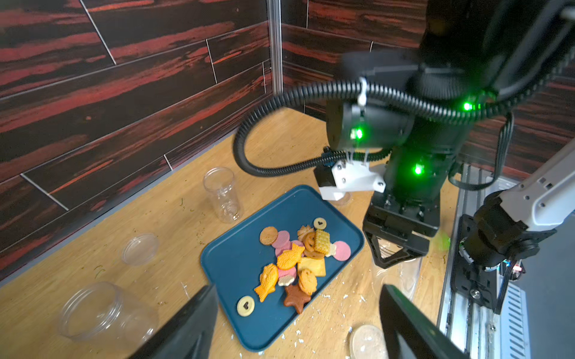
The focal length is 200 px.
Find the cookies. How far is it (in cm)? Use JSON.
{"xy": [296, 258], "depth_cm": 40.3}
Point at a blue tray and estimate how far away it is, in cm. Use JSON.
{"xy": [237, 264], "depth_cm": 41.5}
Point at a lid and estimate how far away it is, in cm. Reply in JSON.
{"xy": [140, 248], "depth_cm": 43.4}
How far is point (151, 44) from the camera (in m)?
0.445
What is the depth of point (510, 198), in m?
0.328
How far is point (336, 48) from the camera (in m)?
0.646
